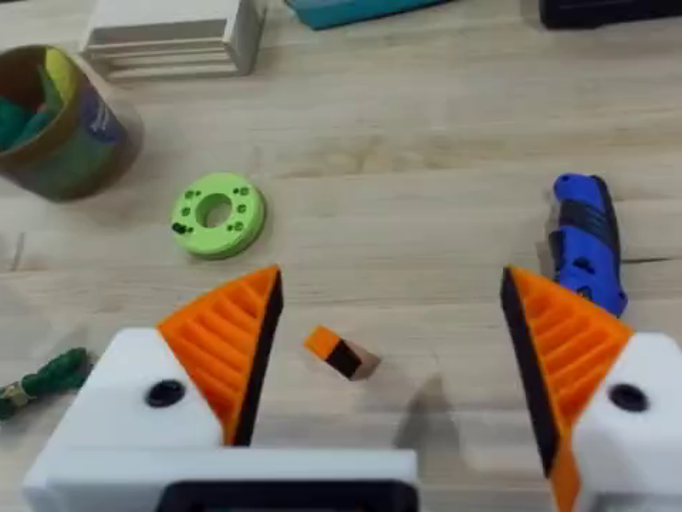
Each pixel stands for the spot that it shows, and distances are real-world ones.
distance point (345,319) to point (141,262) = 220 mm
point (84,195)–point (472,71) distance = 434 mm
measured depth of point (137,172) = 580 mm
